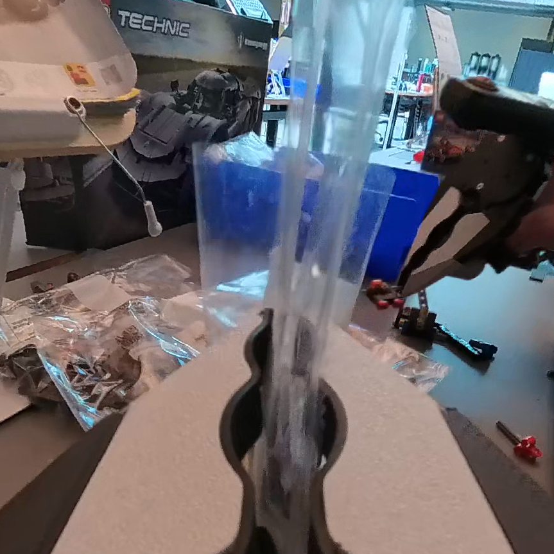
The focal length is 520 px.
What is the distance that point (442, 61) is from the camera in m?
2.25

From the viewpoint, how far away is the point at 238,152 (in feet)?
2.44

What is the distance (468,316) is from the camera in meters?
0.57

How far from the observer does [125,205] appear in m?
0.65

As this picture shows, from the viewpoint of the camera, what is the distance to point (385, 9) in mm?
78

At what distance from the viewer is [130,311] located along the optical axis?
36.8cm

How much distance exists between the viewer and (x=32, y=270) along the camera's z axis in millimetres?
543

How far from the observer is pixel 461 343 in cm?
48.7
